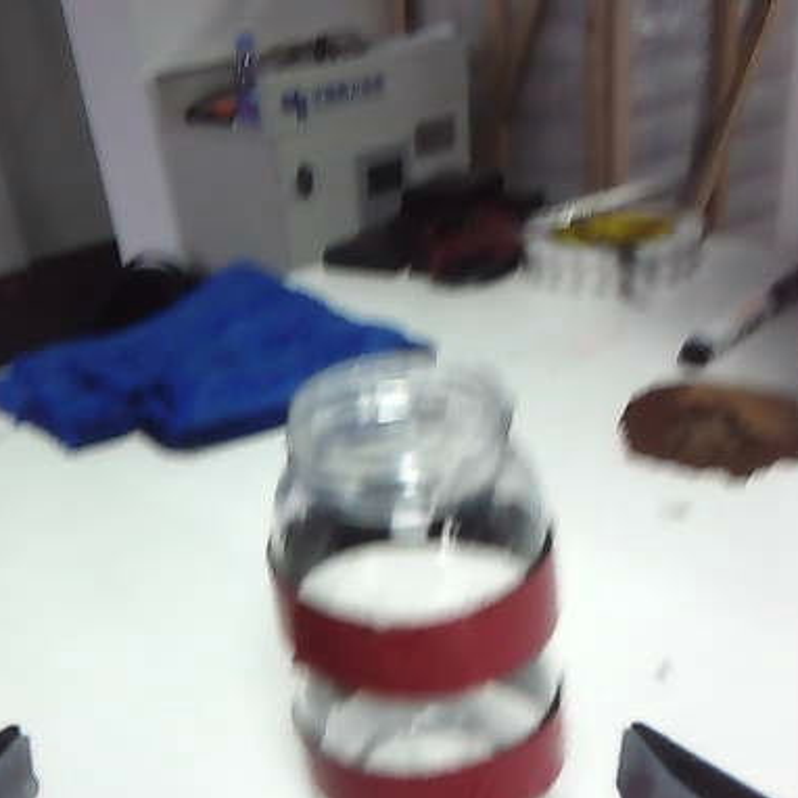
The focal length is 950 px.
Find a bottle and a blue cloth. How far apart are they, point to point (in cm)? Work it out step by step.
Bottle: pixel (412, 544), depth ~ 18.1 cm
Blue cloth: pixel (207, 370), depth ~ 47.4 cm
Gap across the image ~ 10.1 cm
Depth gap = 47.4 - 18.1 = 29.3 cm
Distance = sqrt(gap across the image**2 + depth gap**2) = sqrt(10.1**2 + 29.3**2) = 31.0 cm
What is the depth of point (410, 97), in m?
2.037
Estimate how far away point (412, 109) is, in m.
2.051
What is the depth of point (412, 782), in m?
0.207
